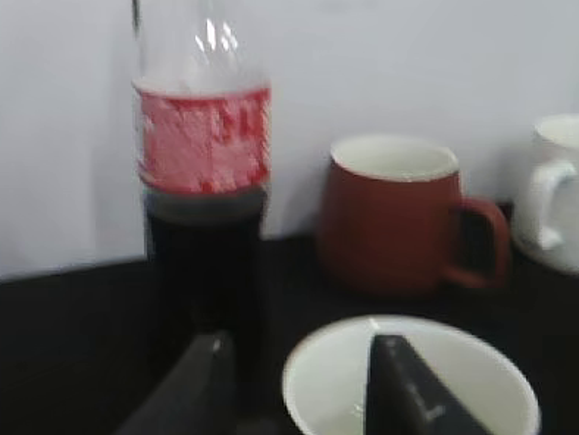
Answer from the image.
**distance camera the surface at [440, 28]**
Approx. 52.3 cm.

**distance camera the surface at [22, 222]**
Approx. 48.5 cm.

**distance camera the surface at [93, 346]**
Approx. 40.1 cm.

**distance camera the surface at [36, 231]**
Approx. 49.1 cm.

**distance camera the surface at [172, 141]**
Approx. 32.9 cm.

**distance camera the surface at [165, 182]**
Approx. 33.9 cm.

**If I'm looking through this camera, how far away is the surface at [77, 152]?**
Approx. 47.6 cm.

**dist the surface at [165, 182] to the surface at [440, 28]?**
Approx. 27.7 cm.

